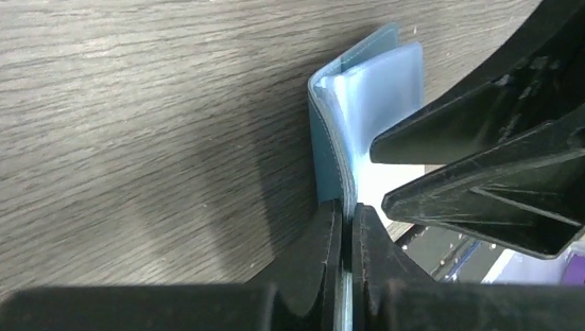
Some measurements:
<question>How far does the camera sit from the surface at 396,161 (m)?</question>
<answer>0.213 m</answer>
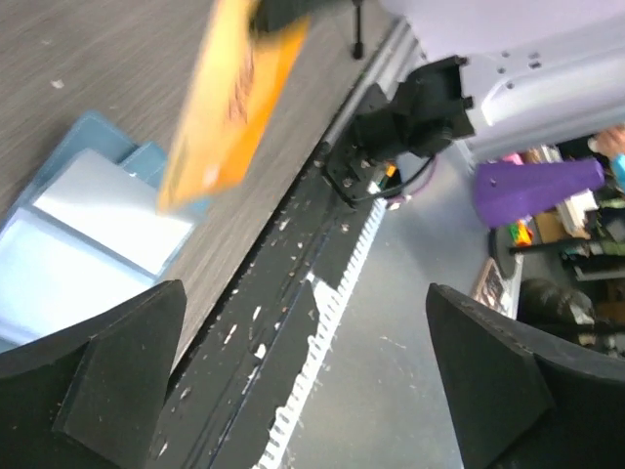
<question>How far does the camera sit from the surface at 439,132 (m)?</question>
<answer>0.436 m</answer>
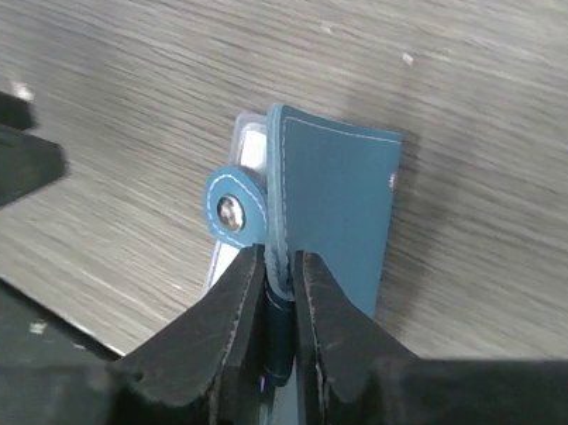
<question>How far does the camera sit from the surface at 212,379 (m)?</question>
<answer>0.073 m</answer>
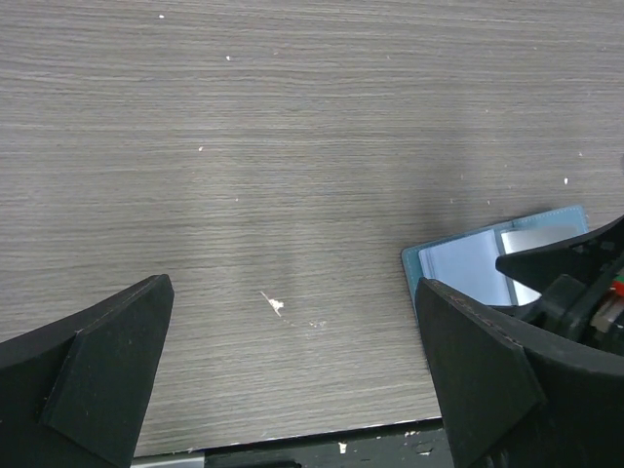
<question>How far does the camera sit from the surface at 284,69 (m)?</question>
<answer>0.325 m</answer>
